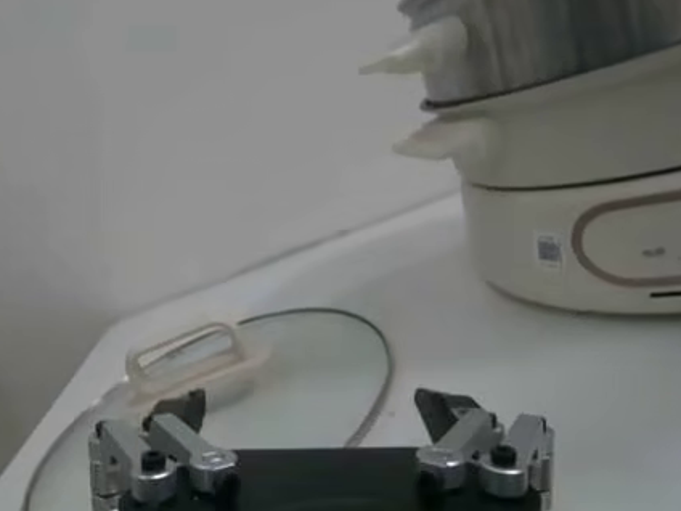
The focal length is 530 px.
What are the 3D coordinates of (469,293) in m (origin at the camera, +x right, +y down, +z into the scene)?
(0.102, 0.031, 0.435)

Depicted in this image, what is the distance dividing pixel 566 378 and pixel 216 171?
50.0 cm

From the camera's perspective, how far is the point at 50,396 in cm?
73.5

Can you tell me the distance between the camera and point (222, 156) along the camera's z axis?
667 millimetres

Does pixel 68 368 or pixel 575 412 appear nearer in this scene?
pixel 575 412

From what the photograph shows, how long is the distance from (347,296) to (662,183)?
291mm

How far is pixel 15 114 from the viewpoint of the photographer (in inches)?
24.26

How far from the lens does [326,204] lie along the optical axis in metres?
0.70

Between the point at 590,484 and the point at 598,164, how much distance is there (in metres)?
0.16

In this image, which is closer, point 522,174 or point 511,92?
point 511,92

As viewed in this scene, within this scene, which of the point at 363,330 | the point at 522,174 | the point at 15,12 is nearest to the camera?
the point at 522,174

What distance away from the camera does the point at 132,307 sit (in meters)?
0.71

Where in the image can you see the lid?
[249, 368]

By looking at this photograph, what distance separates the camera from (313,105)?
0.66 meters

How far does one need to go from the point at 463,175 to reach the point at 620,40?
0.14 metres

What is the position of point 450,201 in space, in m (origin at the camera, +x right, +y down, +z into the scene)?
(0.137, -0.067, 0.689)

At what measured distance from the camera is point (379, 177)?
0.70m

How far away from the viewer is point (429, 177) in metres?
0.71
